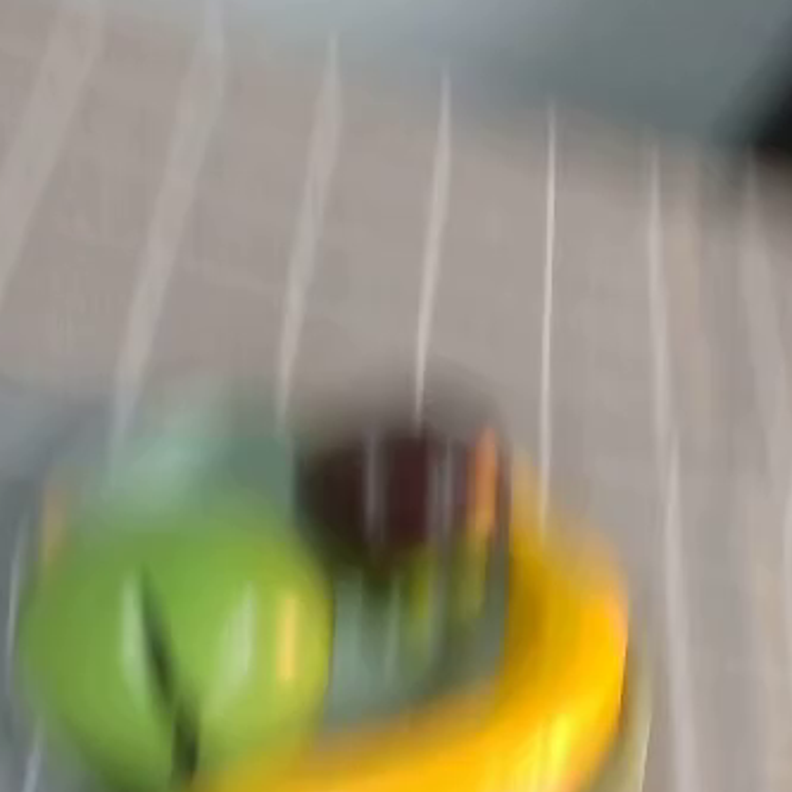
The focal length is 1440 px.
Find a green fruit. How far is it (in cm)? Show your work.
Position in the image: (177, 636)
Edges: (30, 700), (325, 585)
Size in the image = √((325 − 30)² + (700 − 585)²) = 317 px
Actual size ≈ 8.0 cm
Distance = focal length × actual size / size in the image = 1440 × 8.0 / 317 = 36.3 cm
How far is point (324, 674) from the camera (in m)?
0.374
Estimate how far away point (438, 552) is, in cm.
39.3
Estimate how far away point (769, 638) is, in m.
0.521
